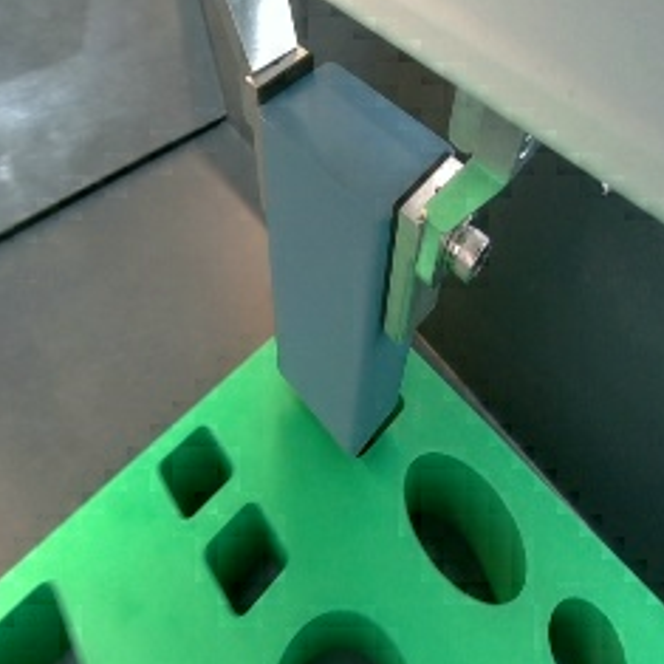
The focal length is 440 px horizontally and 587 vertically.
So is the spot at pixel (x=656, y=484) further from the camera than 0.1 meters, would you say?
Yes
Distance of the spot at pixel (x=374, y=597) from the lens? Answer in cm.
17.1
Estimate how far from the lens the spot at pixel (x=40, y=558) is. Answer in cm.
17.8
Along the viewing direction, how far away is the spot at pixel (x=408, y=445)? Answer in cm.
20.2
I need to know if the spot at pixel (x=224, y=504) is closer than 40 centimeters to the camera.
Yes
